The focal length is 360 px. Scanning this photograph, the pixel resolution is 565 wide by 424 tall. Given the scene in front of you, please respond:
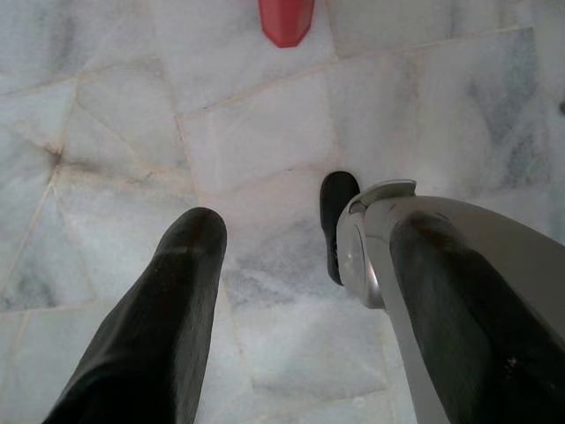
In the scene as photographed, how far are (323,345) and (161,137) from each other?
18.34 inches

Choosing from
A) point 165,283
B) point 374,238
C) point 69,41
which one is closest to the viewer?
point 165,283

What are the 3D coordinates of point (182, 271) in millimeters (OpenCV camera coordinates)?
(-20, 11, 69)

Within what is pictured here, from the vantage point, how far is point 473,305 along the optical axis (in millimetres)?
64

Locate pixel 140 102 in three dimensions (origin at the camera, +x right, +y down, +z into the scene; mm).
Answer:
(-245, -188, 608)

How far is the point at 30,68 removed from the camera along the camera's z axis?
0.61 metres

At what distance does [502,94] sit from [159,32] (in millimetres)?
591

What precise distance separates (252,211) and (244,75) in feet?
0.76

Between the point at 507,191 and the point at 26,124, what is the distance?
84.3 centimetres

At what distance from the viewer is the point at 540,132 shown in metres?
0.62

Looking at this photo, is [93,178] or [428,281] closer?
[428,281]

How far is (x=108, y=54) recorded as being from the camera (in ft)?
1.97

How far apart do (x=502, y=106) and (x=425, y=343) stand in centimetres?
66.5

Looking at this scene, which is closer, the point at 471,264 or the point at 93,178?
the point at 471,264

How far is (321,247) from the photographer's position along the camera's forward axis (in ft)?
2.08

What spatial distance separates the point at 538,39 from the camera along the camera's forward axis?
0.60m

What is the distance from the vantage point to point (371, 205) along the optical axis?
32.1cm

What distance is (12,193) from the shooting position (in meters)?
0.63

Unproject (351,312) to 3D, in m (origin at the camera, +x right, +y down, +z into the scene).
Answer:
(0.120, 0.179, 0.645)

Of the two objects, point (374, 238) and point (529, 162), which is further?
point (529, 162)

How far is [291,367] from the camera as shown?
655 mm

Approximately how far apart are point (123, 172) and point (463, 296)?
0.64 metres

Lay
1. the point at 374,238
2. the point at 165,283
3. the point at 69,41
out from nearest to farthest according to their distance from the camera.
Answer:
the point at 165,283 < the point at 374,238 < the point at 69,41
